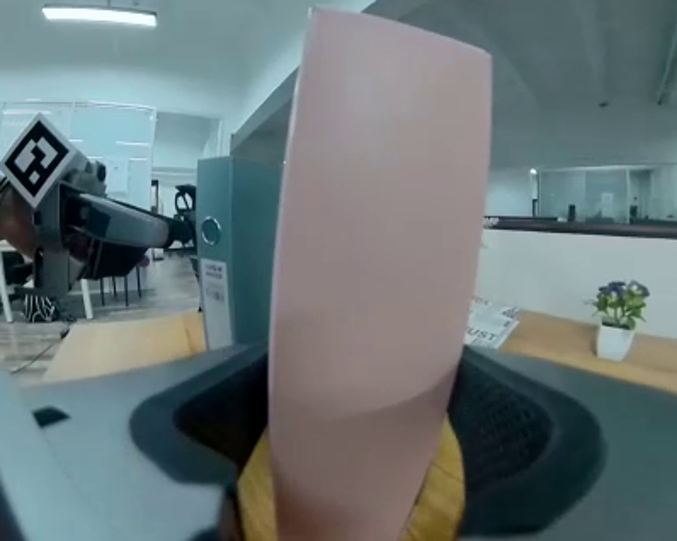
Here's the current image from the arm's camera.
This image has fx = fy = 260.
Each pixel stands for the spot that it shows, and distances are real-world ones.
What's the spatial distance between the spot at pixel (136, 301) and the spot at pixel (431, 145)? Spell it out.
Three hundred forty-three centimetres
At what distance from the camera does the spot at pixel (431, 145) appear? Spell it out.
Six centimetres
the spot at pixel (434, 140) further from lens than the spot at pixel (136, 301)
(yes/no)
No
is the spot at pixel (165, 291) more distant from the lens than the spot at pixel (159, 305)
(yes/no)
Yes
